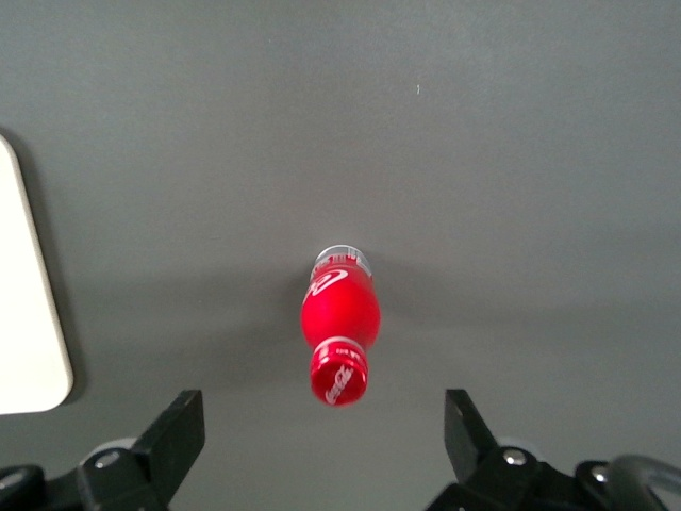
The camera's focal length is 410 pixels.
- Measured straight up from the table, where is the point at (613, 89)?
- roughly 0.0 inches
